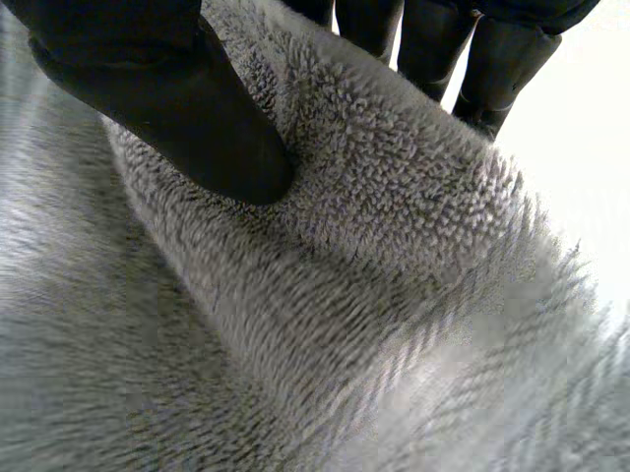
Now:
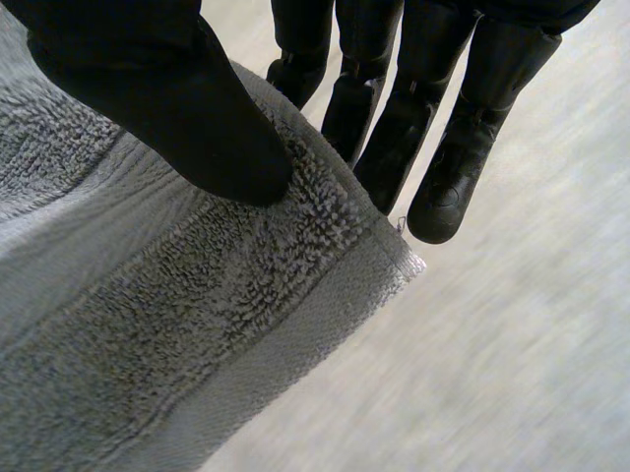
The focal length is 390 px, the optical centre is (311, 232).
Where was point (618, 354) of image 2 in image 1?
out of view
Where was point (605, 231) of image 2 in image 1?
out of view
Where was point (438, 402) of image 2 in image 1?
out of view
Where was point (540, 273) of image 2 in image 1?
out of view
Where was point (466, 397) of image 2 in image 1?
out of view
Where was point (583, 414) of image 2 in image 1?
out of view
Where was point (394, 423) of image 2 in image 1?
out of view
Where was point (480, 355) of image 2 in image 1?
out of view
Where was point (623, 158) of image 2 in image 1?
out of view
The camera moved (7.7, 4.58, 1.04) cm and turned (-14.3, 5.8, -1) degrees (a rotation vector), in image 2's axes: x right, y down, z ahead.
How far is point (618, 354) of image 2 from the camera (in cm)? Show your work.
Match in image 1: out of view, so can't triangulate
Depth by eye: about 51.9 cm
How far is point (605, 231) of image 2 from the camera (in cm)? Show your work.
Match in image 1: out of view, so can't triangulate
Depth by eye: about 55.6 cm
